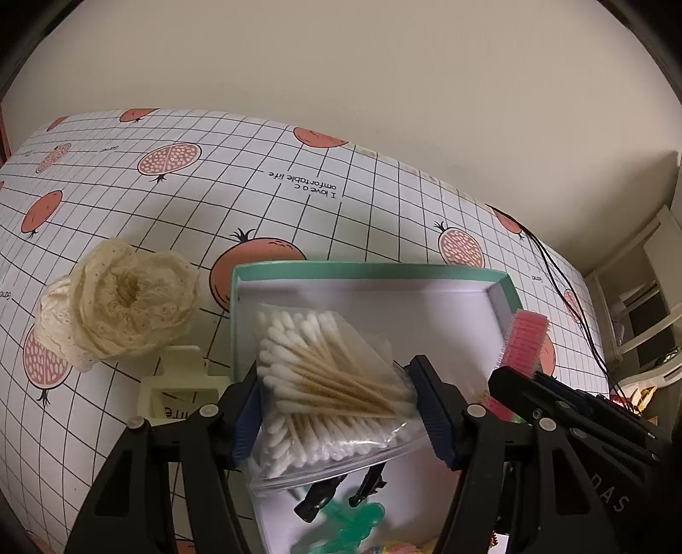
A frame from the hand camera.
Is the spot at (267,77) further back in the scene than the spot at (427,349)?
yes
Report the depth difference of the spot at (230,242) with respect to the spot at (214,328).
31 mm
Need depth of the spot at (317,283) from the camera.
166 mm
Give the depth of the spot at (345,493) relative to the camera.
118 mm
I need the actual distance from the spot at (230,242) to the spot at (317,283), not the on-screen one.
74 mm
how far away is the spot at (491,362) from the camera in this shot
189 mm
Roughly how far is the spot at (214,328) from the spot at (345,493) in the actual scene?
126 mm
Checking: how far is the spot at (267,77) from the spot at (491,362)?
429 mm
